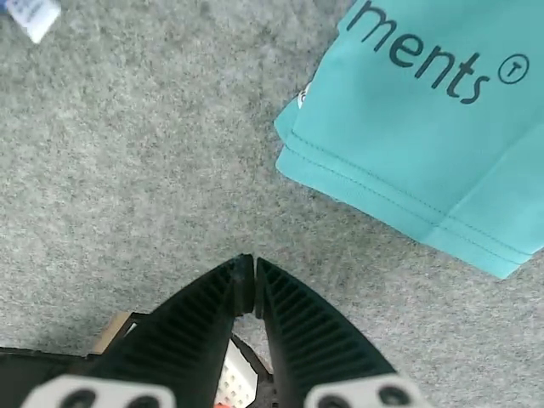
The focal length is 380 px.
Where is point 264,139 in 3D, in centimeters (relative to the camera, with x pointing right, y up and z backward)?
(-0.8, 3.2, -18.8)

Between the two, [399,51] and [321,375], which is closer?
[321,375]

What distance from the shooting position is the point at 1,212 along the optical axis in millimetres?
220

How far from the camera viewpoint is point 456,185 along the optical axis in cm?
16.6

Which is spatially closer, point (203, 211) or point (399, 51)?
point (399, 51)

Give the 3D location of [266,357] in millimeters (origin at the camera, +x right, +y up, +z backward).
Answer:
(-10, -107, -268)

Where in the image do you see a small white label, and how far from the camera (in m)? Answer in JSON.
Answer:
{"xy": [32, 15], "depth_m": 0.166}

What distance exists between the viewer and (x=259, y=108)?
0.592 feet

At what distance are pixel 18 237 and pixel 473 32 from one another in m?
0.26

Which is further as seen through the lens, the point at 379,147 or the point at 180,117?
the point at 180,117

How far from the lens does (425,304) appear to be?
237 mm

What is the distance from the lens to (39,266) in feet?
0.79

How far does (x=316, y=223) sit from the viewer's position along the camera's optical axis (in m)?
0.21

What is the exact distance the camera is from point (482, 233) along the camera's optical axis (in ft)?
0.57

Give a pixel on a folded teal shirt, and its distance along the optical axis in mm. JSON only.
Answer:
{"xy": [434, 110], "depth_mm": 156}

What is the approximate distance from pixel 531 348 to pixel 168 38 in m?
0.28

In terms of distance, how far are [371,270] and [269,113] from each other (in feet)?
0.36

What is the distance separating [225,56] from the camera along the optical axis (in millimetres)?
170
